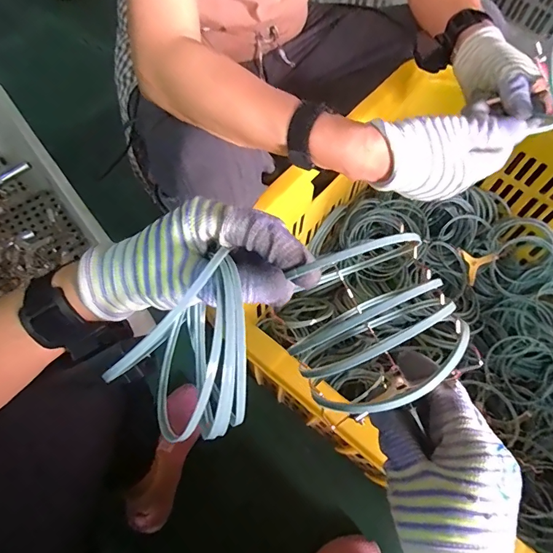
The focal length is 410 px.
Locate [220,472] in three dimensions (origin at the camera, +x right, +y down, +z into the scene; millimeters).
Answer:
(-97, 339, 706)

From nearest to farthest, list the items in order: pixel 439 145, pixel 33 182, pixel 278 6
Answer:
pixel 439 145 → pixel 278 6 → pixel 33 182

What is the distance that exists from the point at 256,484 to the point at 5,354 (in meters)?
0.559

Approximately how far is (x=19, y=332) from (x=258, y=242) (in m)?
0.169

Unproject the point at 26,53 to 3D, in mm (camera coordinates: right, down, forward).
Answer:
(-839, -747, 1367)

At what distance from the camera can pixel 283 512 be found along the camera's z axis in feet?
2.270

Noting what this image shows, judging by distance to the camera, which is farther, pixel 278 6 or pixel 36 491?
pixel 278 6

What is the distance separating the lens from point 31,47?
1351mm

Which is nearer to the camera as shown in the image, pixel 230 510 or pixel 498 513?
pixel 498 513

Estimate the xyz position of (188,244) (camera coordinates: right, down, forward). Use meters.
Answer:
(-0.051, -0.019, 0.237)

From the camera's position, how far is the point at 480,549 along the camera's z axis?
0.690ft

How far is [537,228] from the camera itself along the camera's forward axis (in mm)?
726

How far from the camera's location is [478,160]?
37.5cm

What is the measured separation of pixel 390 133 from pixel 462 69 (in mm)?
266

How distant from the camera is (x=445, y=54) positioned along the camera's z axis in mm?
555

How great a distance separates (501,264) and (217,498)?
2.211 feet

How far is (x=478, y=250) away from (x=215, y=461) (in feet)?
2.025

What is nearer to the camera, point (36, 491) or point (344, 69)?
point (36, 491)

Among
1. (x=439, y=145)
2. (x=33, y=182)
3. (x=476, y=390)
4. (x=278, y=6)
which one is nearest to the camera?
(x=439, y=145)

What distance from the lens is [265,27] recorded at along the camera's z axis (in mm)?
620

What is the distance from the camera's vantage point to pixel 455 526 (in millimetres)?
213

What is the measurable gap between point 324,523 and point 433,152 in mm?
612

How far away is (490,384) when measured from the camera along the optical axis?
633 millimetres
